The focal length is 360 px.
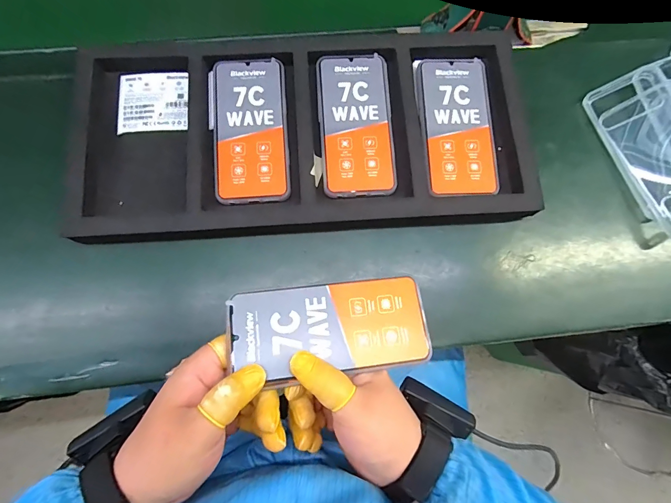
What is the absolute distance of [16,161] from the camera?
50.6 cm

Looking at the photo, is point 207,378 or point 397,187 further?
point 397,187

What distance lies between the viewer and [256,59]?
41.1cm

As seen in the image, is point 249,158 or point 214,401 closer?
point 214,401

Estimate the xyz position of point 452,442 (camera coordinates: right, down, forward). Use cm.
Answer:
(9.4, 15.2, 28.8)

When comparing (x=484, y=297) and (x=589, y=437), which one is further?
(x=589, y=437)

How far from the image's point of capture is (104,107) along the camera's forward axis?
40.1 centimetres

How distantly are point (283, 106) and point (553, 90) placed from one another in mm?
326

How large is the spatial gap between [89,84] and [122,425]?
352 mm

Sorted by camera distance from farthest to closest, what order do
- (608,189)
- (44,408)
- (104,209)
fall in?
(44,408)
(608,189)
(104,209)

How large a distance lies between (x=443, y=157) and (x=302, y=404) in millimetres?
288

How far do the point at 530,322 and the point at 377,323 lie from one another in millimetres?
191

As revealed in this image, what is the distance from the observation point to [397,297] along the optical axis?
12.35 inches

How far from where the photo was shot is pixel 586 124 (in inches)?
16.96

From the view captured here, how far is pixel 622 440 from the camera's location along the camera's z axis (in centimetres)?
109.0

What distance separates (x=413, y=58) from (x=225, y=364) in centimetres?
38.0

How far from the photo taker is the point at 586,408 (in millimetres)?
1075

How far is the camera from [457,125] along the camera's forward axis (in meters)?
0.40

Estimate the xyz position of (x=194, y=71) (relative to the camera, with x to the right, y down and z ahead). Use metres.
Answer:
(-0.157, -0.201, 0.401)

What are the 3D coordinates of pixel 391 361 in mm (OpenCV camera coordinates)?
(46, 90, 295)

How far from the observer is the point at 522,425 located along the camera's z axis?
3.526 ft

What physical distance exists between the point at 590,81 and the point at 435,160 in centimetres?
23.3

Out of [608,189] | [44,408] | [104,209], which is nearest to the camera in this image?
[104,209]
